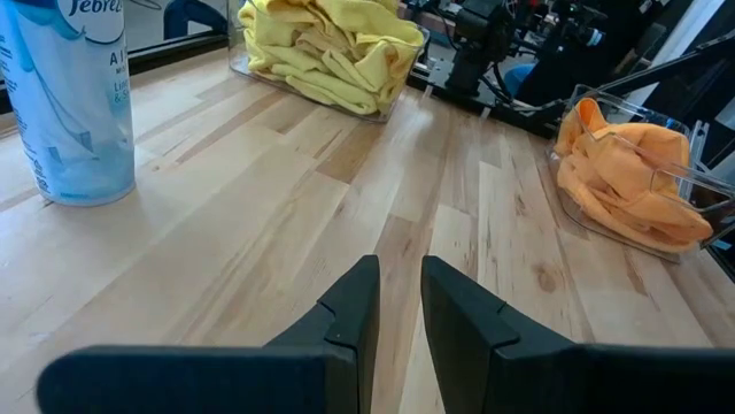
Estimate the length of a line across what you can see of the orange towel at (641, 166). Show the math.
Real span ~ 12.4 cm
Edge pixels: (616, 231), (657, 125)
Span in pixels = sqrt((657 - 616)**2 + (231 - 125)**2) = 114 px
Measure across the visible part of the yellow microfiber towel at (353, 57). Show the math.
Real span ~ 21.2 cm
Edge pixels: (250, 57), (415, 57)
Span in pixels = 415 - 250 = 165 px
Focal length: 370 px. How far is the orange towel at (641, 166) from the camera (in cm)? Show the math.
Depth = focal length * real span / span in pixels = 370 * 12.4 / 114 = 40.2 cm
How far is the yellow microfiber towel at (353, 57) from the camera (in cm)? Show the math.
Depth = focal length * real span / span in pixels = 370 * 21.2 / 165 = 47.5 cm
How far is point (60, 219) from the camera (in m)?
0.235
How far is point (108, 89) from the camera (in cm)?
21.5
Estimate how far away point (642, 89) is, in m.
0.608
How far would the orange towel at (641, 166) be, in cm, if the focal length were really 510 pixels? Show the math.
Depth = focal length * real span / span in pixels = 510 * 12.4 / 114 = 55.5 cm
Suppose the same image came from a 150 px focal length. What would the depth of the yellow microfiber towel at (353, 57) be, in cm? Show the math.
Depth = focal length * real span / span in pixels = 150 * 21.2 / 165 = 19.3 cm
